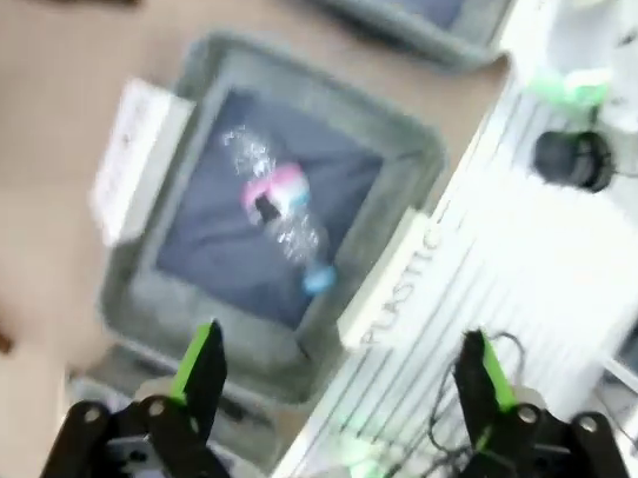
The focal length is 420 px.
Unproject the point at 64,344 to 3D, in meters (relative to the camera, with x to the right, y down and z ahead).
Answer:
(-0.303, 0.123, 0.432)

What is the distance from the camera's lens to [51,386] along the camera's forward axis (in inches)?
17.28

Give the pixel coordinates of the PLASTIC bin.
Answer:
[405, 140]

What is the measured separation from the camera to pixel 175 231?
0.412 m

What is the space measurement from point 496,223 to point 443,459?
300 mm

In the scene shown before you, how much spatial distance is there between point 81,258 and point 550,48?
23.42 inches

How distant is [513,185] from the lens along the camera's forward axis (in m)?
0.434

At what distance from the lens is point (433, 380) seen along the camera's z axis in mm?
455

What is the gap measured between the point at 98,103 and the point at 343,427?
45.4cm

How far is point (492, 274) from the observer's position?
0.442 metres

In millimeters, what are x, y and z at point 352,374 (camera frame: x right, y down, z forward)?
(37, 148, 446)

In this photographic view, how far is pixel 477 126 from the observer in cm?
42.3

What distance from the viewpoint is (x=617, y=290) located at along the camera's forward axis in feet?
1.499

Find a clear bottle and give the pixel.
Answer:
(274, 205)

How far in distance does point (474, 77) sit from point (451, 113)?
0.051 metres

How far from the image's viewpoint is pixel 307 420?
458 millimetres
